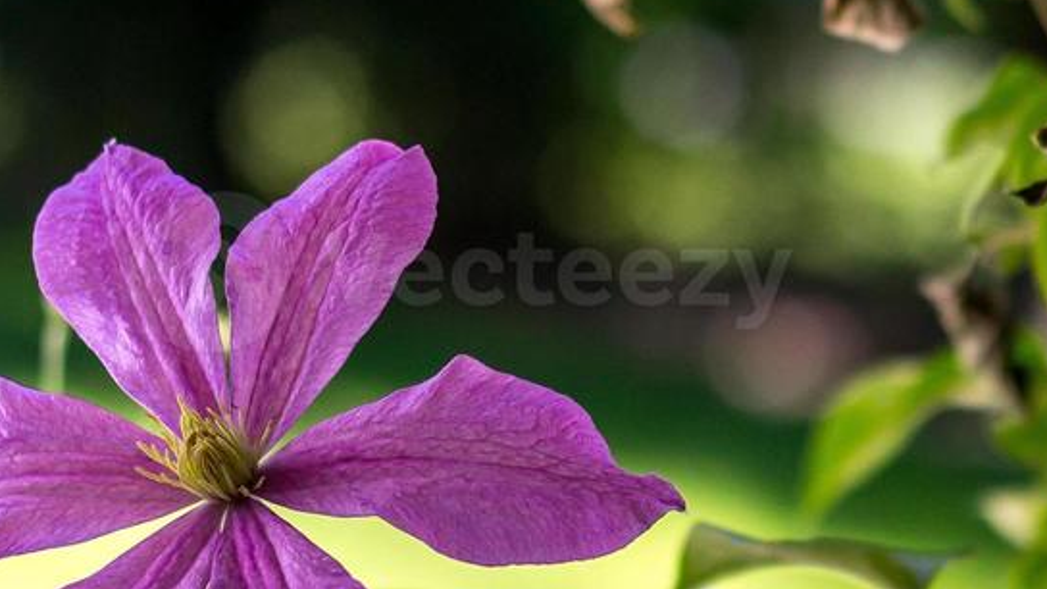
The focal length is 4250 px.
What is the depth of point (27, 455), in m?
0.56
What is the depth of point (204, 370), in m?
0.56
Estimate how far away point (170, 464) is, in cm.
56.5
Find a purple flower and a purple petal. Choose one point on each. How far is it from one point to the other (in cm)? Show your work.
Purple flower: pixel (231, 470), depth ≈ 55.9 cm
Purple petal: pixel (472, 474), depth ≈ 55.4 cm
Gap in the image plane ≈ 3.2 cm
Depth gap = 55.9 - 55.4 = 0.5 cm
Total distance = √(gap in the image plane² + depth gap²) = √(3.2² + 0.5²) = 3.2 cm
